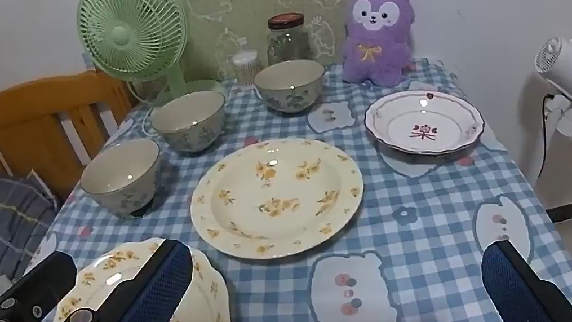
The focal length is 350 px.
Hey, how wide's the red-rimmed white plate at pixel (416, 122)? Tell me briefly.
Best guess: 177 millimeters.
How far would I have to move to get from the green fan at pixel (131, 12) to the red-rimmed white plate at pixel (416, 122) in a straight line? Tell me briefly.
About 488 millimeters.
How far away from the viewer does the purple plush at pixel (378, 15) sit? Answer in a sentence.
I'd estimate 622 millimeters.
